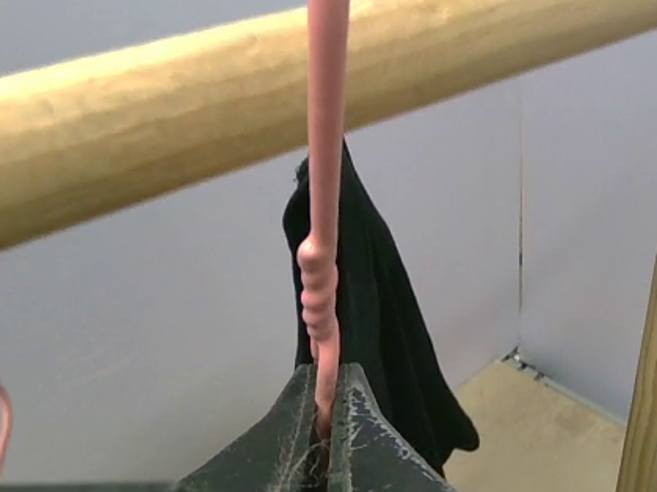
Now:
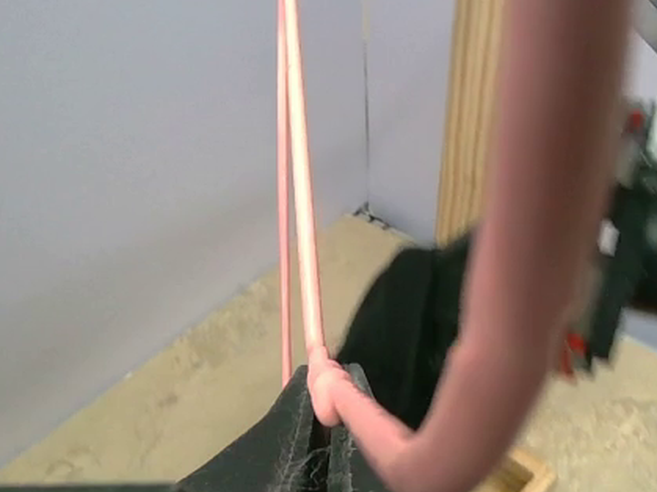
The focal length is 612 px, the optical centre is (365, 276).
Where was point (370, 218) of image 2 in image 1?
[521, 365]
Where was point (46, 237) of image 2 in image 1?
[193, 401]
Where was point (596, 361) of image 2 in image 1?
moved
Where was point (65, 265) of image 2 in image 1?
[208, 428]
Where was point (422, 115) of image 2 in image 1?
[584, 262]
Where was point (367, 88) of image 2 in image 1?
[522, 231]
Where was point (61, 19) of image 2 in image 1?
[224, 195]
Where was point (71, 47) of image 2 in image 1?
[231, 220]
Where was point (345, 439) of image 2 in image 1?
on the gripper
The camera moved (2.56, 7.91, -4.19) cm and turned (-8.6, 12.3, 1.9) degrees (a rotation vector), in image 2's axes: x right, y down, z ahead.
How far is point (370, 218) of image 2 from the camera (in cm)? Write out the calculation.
In image 1: (521, 365)
Lens distortion: small
Without the rotation = (521, 365) rotated by (8.6, -12.3, -1.9) degrees = (387, 268)
Shift in y = 268 - 218 = 50 px
Pixels from centre = 268 - 276 = -8 px
Depth = (focal length * move down - pixels from centre * move ahead) / shift = (612 * 7.91 - (-8) * (-4.19)) / 50 = (4840.92 - 33.52) / 50 = 4807.4 / 50 = 96.1 cm
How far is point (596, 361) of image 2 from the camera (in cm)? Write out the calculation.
In image 1: it moved, so can't triangulate
Depth ~ 23.0 cm
